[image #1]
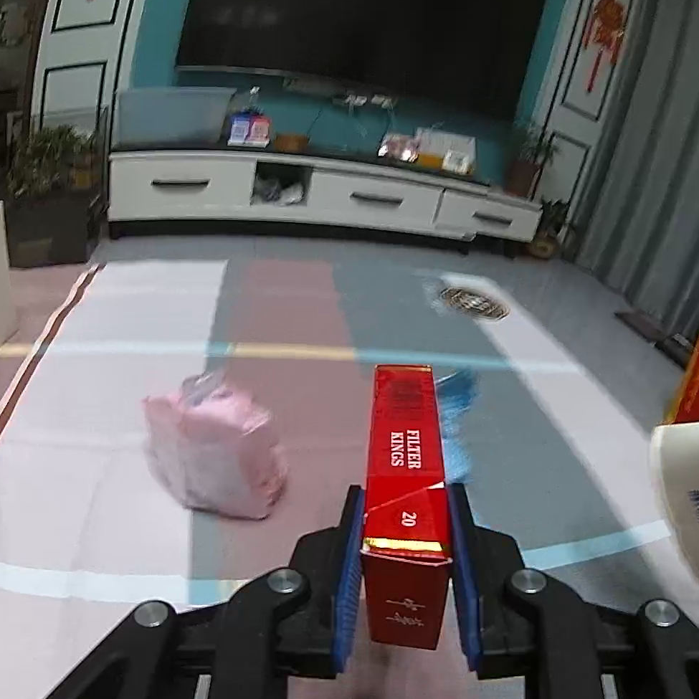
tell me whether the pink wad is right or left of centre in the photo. Left
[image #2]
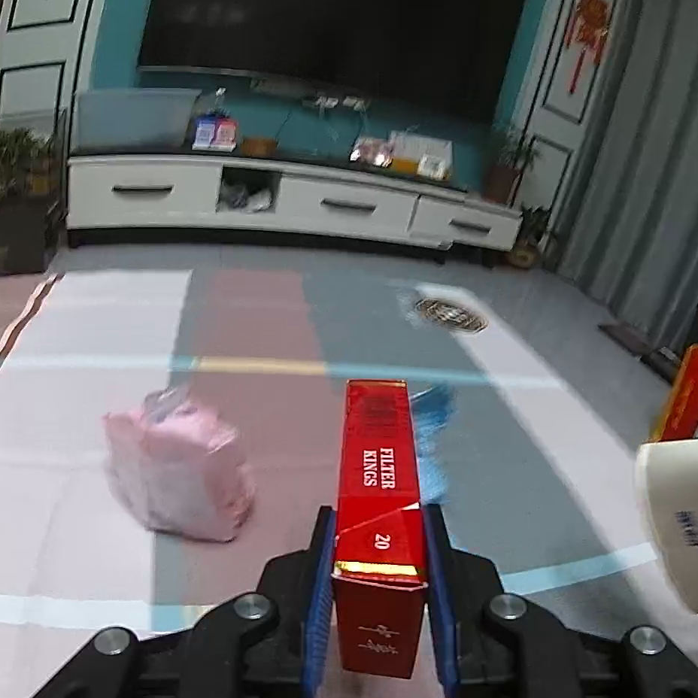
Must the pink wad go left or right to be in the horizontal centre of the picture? Right
